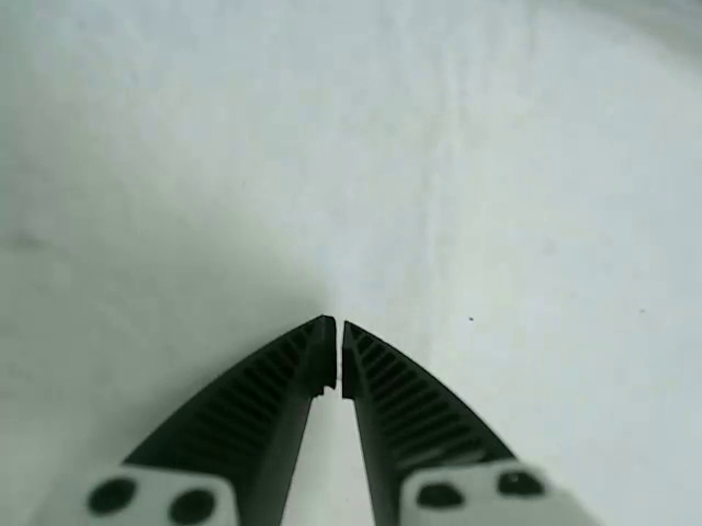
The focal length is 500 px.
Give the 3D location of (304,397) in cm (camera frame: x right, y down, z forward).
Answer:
(-0.9, 3.1, 10.8)

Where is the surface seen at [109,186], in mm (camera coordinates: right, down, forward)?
(-55, -16, 117)

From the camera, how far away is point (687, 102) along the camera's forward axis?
0.147m

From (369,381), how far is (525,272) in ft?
0.206

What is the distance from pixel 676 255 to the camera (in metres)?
0.150

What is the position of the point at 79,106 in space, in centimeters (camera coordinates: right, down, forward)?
(-6.0, -3.4, 11.4)

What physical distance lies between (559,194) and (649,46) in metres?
0.051

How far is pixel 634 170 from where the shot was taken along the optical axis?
0.476 ft

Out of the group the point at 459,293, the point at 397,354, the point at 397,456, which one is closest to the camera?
the point at 397,456

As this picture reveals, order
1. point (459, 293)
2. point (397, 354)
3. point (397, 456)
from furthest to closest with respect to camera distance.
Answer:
point (459, 293), point (397, 354), point (397, 456)

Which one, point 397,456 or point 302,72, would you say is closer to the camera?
point 397,456

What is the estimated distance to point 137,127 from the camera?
0.383 ft

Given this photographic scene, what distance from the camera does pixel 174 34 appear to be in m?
0.117

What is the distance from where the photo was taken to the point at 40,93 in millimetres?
112

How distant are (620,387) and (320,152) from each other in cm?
11.3

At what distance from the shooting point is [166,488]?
0.074 metres

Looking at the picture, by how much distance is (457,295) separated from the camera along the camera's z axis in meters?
0.137

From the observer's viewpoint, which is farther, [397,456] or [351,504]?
[351,504]

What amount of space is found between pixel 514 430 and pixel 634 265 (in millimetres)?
60

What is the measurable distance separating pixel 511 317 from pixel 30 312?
12.2 cm

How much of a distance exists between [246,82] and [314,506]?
0.361ft

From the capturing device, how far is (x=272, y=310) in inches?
4.97
